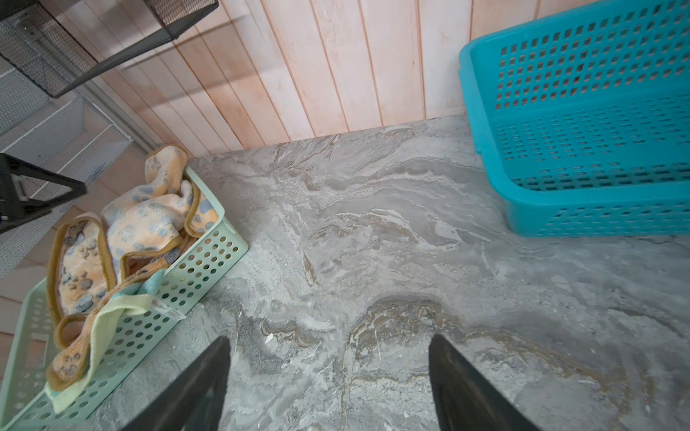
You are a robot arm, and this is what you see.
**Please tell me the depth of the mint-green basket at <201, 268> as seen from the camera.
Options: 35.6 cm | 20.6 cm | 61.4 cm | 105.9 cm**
35.6 cm

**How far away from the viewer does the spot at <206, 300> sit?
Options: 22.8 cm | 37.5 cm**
37.5 cm

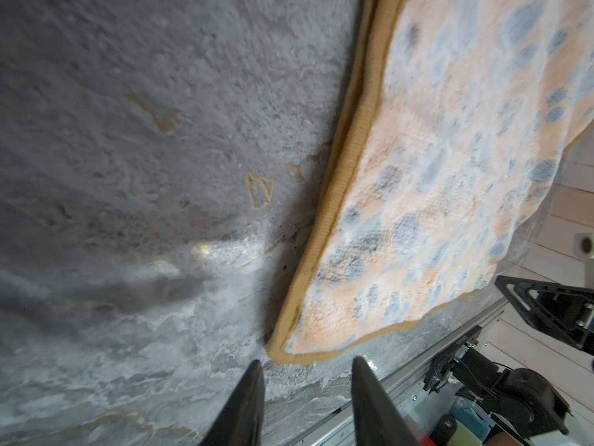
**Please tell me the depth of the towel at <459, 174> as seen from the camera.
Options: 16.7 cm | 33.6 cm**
16.7 cm

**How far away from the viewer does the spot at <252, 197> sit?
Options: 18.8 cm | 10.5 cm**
10.5 cm

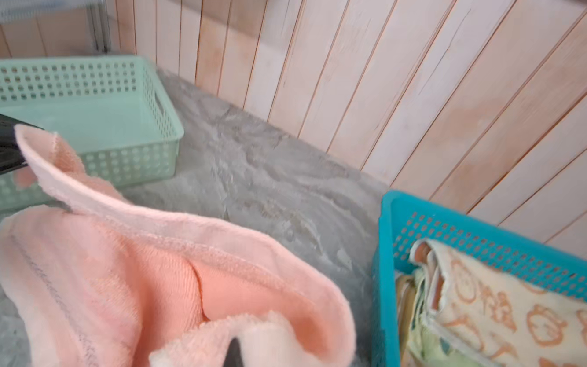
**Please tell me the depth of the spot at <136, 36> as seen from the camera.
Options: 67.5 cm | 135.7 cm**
67.5 cm

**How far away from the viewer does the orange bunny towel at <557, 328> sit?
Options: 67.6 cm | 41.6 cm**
41.6 cm

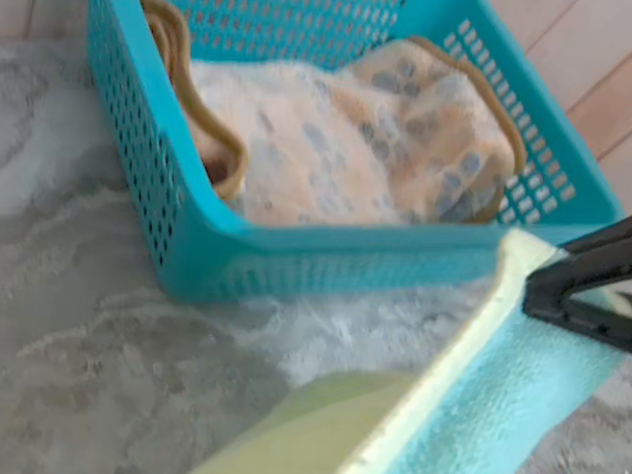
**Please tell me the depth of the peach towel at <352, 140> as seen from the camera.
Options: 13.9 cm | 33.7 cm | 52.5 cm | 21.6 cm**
52.5 cm

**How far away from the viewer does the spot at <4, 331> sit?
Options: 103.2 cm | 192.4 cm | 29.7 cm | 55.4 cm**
29.7 cm

